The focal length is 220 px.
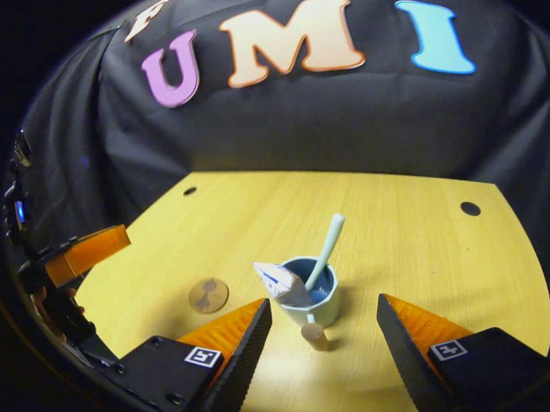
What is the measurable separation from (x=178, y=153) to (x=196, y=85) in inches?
12.42

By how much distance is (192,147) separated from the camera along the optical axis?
70.3cm

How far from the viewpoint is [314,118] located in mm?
513

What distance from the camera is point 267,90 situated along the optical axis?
1.648ft

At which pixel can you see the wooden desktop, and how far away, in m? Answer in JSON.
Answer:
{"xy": [400, 233], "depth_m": 0.345}

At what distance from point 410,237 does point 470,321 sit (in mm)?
215

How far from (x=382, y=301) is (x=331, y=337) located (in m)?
0.161

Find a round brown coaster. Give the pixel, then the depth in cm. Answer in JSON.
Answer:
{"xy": [208, 295], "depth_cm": 33.8}

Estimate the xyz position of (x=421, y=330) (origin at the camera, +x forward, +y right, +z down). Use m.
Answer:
(0.072, 0.072, 0.075)

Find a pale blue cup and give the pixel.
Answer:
(317, 297)

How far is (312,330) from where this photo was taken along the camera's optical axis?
6.45 inches

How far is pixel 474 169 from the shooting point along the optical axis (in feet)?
1.328

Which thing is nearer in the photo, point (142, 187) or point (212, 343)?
point (212, 343)

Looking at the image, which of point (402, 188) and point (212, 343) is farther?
point (402, 188)

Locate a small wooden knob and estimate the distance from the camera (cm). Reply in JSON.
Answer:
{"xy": [314, 335], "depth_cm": 15.9}

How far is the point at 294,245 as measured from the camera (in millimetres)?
398

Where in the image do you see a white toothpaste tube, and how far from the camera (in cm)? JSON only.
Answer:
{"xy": [284, 283], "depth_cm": 15.9}

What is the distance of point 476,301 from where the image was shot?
0.171m

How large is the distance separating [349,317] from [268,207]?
13.69 inches

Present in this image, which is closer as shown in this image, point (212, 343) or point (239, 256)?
point (212, 343)

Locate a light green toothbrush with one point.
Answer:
(326, 249)

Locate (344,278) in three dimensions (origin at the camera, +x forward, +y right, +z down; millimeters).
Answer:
(303, 106, 131)

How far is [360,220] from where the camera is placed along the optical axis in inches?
16.00
